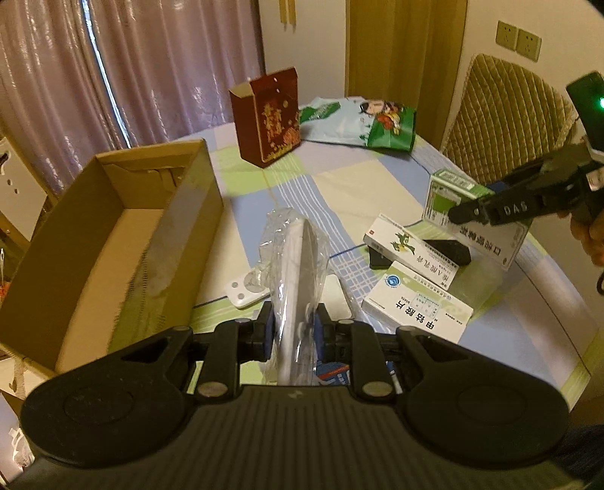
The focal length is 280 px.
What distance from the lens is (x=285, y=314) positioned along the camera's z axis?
0.429 feet

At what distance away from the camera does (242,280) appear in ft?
1.110

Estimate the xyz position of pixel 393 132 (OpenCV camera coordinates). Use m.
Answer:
(0.187, -0.209, 0.489)

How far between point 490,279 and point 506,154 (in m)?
0.630

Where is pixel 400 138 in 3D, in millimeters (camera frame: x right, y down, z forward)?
(199, -195, 484)

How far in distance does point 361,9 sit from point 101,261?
81.3cm

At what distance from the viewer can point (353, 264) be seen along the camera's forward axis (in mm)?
361

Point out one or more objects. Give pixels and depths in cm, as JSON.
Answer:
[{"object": "quilted chair cover", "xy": [506, 113], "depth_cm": 63.1}]

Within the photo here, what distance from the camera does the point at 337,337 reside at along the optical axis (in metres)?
0.099

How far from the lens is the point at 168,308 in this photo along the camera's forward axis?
259mm

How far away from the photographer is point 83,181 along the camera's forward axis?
0.337 meters

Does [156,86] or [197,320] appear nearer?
[197,320]

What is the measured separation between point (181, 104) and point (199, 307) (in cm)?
133.8

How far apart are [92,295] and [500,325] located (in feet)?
1.885

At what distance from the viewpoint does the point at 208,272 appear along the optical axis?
363 millimetres

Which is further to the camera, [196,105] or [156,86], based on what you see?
[196,105]

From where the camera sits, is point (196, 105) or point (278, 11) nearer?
point (278, 11)

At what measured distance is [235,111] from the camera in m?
0.445
